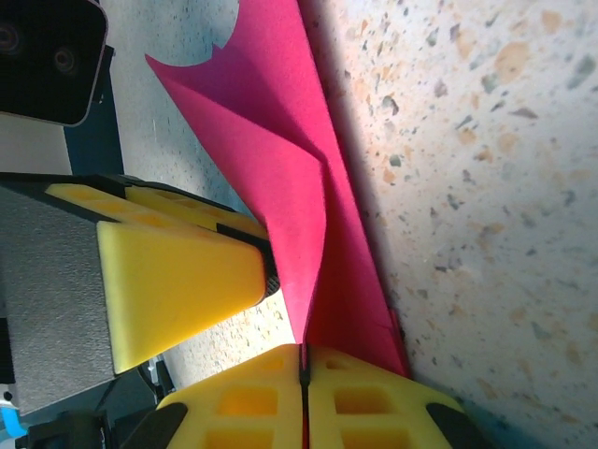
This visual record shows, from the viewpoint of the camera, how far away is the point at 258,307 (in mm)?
148

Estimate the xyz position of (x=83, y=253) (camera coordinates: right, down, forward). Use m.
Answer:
(-0.048, 0.006, 0.080)

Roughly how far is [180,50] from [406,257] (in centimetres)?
17.6

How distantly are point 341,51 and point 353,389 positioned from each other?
70 mm

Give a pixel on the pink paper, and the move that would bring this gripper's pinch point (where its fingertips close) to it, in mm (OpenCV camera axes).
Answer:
[281,168], offset (-6, -50, 0)

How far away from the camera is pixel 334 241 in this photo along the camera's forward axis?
87 millimetres

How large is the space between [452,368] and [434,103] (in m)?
0.047

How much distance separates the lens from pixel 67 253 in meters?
0.081

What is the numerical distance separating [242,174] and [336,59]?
0.137 feet

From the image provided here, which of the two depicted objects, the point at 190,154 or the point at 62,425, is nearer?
the point at 190,154

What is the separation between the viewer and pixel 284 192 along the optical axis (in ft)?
0.308

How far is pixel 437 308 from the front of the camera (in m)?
0.067

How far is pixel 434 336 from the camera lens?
6.9 centimetres

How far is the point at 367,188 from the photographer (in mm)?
79

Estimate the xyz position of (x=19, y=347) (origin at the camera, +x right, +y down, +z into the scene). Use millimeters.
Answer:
(-69, 29, 89)

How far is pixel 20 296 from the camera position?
0.285 feet

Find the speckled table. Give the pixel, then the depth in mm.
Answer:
[486,187], 55 mm

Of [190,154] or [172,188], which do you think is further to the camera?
[190,154]

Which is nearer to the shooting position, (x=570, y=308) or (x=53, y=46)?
(x=570, y=308)
